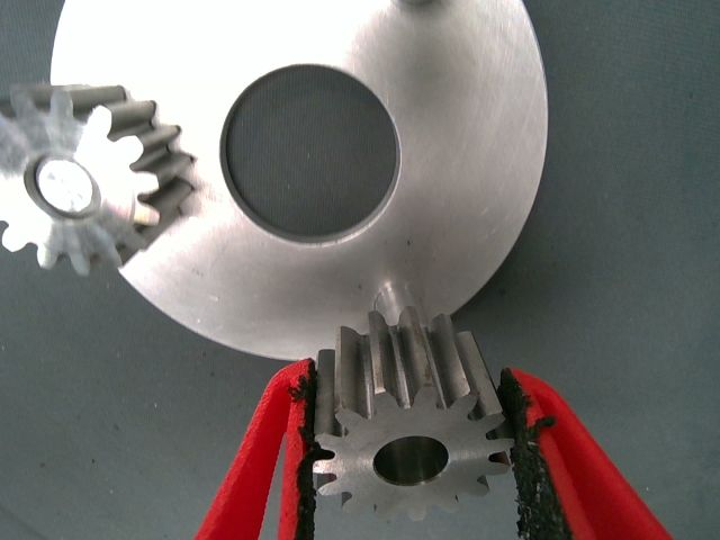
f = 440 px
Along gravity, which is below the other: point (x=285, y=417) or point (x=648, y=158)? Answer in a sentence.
Point (x=648, y=158) is lower.

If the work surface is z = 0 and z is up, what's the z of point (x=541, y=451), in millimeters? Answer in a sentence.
It's 81mm up.

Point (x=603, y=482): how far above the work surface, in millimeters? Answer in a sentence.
Its height is 89mm.

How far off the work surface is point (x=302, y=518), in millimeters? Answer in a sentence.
It's 86mm up.

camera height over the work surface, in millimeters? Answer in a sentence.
The camera is at 131mm.

